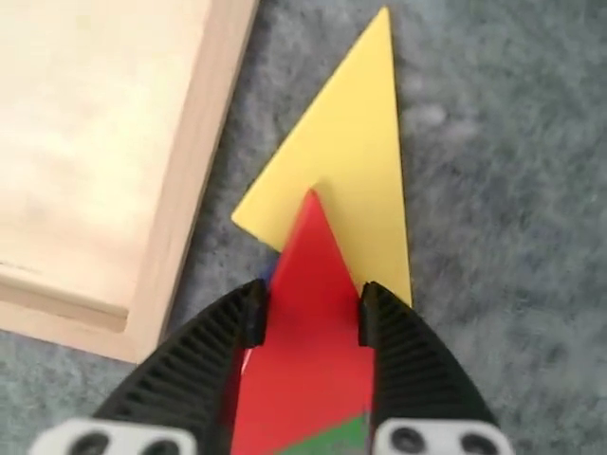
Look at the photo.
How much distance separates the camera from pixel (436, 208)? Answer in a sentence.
The depth is 133 millimetres.
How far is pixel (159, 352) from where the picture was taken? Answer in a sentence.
The camera is 93 millimetres from pixel (159, 352).
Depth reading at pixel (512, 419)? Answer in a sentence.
I'd say 155 millimetres.
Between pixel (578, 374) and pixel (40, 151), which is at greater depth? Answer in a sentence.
Pixel (578, 374) is farther.
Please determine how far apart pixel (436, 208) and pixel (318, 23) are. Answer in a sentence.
It's about 64 millimetres.
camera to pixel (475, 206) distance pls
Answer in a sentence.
It's about 133 millimetres away.
